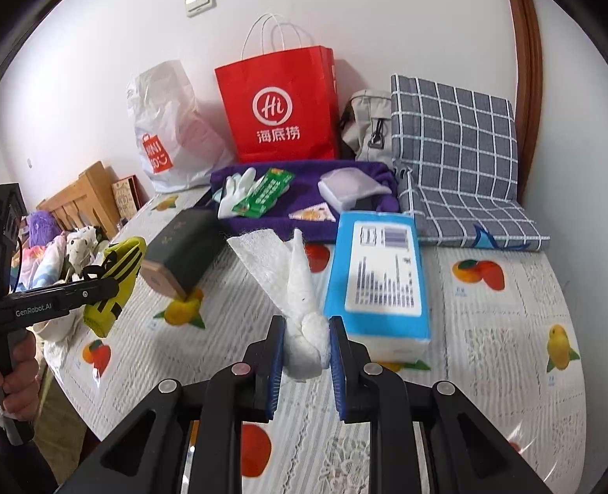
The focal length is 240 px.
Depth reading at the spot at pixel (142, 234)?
approximately 43.9 centimetres
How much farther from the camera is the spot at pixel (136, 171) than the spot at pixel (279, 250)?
approximately 59.9 centimetres
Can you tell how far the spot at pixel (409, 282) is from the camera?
approximately 19.6 centimetres
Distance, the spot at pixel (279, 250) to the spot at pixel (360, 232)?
approximately 12.0 centimetres
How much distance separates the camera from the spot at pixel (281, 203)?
approximately 42.1 centimetres
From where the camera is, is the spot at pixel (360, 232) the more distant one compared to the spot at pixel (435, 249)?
no
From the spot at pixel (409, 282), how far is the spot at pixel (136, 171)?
approximately 100.5 centimetres
